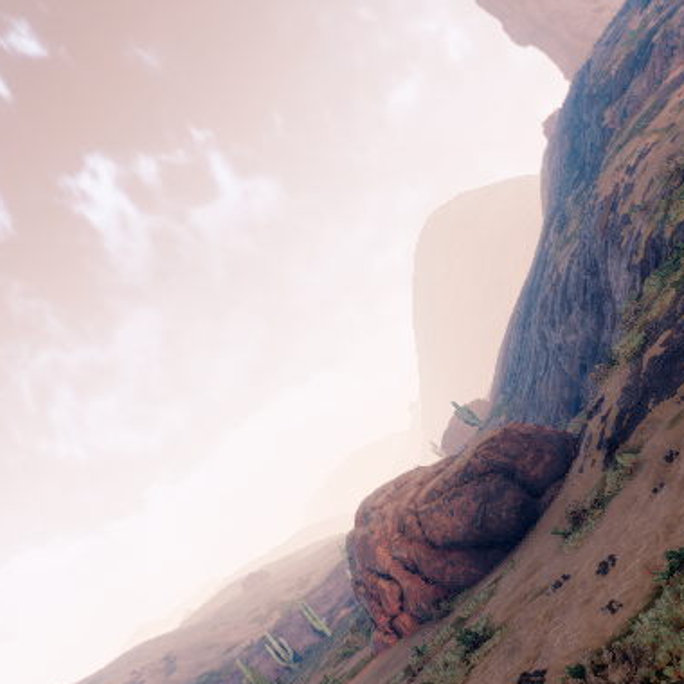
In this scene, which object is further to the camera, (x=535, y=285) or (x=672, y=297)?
(x=535, y=285)

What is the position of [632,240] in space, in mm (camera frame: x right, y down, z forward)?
(12417, -4303, 27020)

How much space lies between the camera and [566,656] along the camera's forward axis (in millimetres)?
9374

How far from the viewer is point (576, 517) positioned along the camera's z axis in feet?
51.7

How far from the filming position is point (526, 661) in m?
10.4

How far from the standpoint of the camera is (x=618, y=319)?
99.5ft

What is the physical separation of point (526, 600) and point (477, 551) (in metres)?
7.15

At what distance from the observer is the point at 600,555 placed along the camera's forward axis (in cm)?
1234

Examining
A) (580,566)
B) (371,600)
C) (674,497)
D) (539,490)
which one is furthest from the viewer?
(371,600)

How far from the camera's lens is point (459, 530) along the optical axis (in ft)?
67.9

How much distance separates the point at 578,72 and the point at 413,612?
63656mm

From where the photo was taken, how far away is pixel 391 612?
2229 cm

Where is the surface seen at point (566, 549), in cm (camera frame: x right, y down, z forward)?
(538, 514, 1456)

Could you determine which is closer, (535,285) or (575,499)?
(575,499)

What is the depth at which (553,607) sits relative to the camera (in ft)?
38.5

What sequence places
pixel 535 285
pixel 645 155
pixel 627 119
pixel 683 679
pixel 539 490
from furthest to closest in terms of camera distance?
pixel 535 285 > pixel 627 119 > pixel 645 155 > pixel 539 490 > pixel 683 679

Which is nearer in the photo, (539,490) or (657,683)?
(657,683)

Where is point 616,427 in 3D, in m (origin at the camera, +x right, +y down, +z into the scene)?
(7.88, 2.58, 17.78)

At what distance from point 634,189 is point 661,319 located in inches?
601

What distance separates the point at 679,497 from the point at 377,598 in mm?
14553

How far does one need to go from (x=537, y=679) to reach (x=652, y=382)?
10652mm

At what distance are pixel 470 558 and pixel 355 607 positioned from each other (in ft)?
142

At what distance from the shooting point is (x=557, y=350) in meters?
44.4
